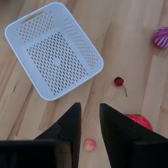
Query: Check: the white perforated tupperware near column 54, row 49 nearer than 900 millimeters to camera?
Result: Yes.
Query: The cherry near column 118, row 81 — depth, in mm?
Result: Approx. 383 millimeters.
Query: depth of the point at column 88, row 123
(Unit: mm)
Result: Approx. 367 millimeters.
